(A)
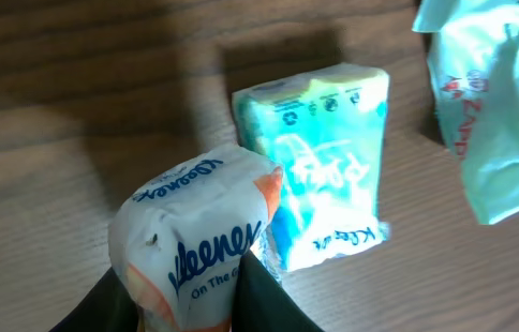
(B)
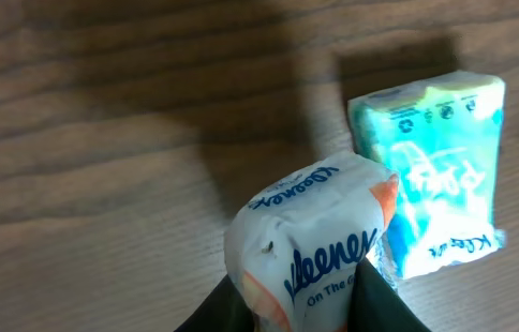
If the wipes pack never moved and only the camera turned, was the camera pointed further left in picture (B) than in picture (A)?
Yes
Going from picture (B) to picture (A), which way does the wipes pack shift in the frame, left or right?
Left
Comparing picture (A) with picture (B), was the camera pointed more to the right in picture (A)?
Yes
